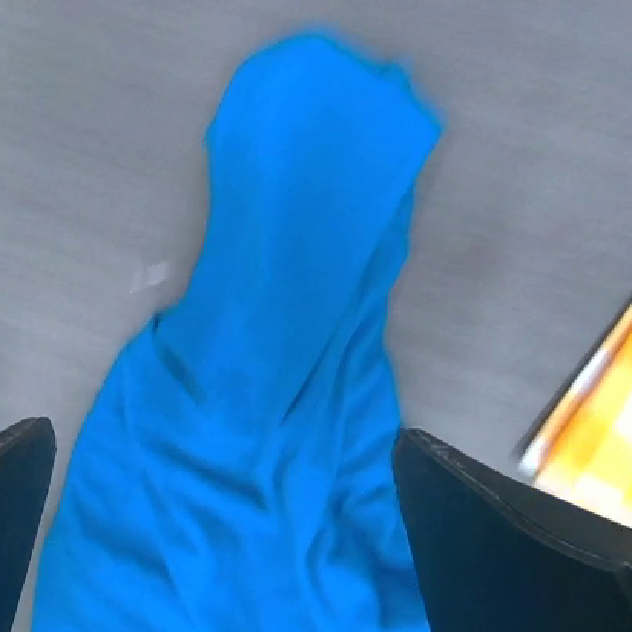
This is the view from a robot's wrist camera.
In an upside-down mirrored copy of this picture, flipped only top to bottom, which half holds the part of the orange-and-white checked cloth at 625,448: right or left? right
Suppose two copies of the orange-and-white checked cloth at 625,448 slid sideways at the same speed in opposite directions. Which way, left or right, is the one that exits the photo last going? left
